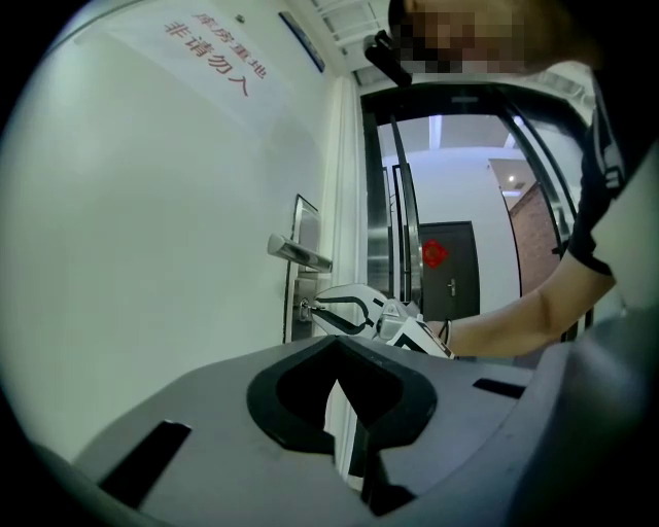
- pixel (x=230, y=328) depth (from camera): 15.0 cm
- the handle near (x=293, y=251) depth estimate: 15.7 cm
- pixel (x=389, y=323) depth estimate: 16.4 cm
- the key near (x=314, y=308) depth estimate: 23.6 cm
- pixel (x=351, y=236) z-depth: 36.7 cm
